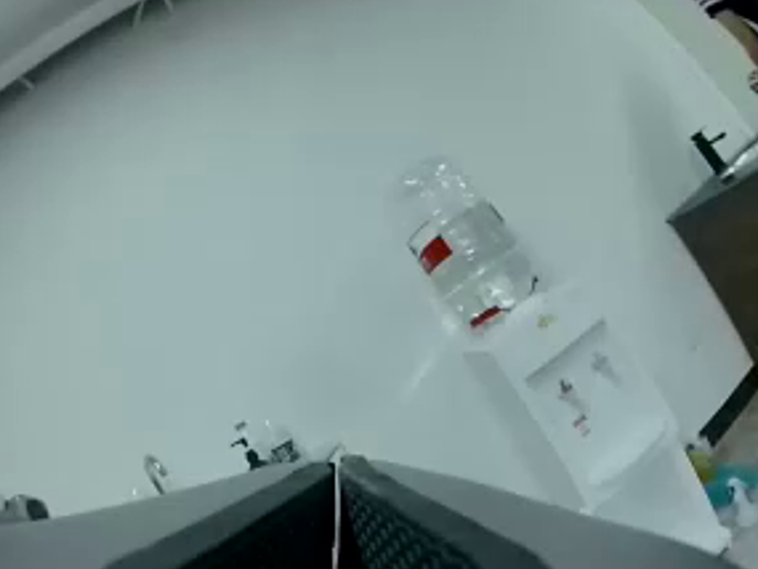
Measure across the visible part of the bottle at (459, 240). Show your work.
Actual size: about 23.7 cm
Endpoints: (422, 265), (499, 214)
Size in pixels = sqrt((499 - 422)^2 + (265 - 214)^2) = 92 px
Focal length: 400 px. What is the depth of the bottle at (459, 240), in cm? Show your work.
Distance from the camera = focal length * actual size / size in pixels = 400 * 23.7 / 92 = 103.0 cm
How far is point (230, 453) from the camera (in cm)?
109.0
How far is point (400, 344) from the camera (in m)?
1.161
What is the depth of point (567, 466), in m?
0.756
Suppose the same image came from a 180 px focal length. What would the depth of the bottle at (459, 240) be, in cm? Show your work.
Distance from the camera = focal length * actual size / size in pixels = 180 * 23.7 / 92 = 46.4 cm
